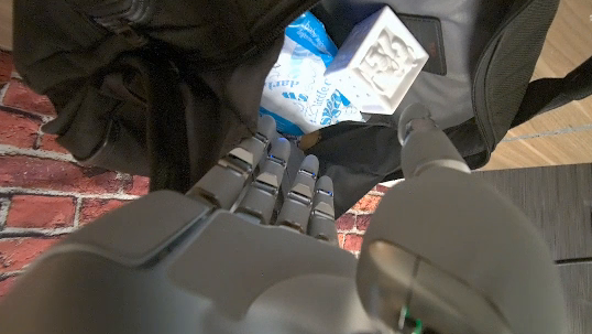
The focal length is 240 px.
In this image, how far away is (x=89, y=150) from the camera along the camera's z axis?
0.231 meters

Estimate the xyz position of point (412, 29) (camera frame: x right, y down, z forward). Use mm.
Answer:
(85, -93, 170)

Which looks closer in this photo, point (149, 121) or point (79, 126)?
point (149, 121)

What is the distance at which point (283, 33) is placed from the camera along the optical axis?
131 mm

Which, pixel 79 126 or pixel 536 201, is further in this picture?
pixel 536 201

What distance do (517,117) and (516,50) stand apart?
0.075 metres

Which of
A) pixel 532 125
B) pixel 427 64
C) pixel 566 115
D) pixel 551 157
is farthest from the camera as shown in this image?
pixel 551 157

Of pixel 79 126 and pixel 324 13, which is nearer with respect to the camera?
pixel 324 13

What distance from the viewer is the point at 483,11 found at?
0.449 feet

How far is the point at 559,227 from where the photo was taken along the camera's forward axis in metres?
1.110

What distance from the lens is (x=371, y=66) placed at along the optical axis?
0.173m

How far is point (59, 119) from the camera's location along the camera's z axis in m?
0.228

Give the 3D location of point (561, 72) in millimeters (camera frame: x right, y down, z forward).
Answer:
(305, -101, 250)

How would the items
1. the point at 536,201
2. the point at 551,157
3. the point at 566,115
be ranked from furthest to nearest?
the point at 536,201 > the point at 551,157 > the point at 566,115

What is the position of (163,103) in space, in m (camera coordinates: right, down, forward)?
(-0.081, -0.037, 0.161)

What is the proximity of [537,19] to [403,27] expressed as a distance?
0.250 ft

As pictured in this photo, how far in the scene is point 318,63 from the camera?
0.779 feet

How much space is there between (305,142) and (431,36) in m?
0.220

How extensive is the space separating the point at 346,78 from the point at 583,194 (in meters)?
1.615

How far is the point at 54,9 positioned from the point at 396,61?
229 mm

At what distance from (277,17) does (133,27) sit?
3.55 inches

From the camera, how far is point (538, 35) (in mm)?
142

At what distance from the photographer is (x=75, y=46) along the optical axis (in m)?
0.188
